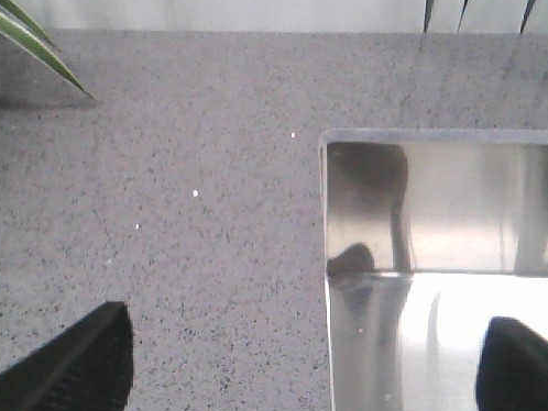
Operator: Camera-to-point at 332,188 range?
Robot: Somewhere near 44.6 cm.
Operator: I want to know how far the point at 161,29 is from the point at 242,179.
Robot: Looks like 25.8 cm.
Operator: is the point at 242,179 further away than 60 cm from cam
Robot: no
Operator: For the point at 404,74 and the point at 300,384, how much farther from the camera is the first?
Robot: Close to 22.5 cm.
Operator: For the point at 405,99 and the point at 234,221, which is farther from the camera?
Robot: The farther one is the point at 405,99.
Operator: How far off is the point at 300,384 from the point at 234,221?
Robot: It comes to 13.6 cm.
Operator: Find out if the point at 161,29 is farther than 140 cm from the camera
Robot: no
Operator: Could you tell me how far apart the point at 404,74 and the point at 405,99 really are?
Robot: roughly 4.3 cm
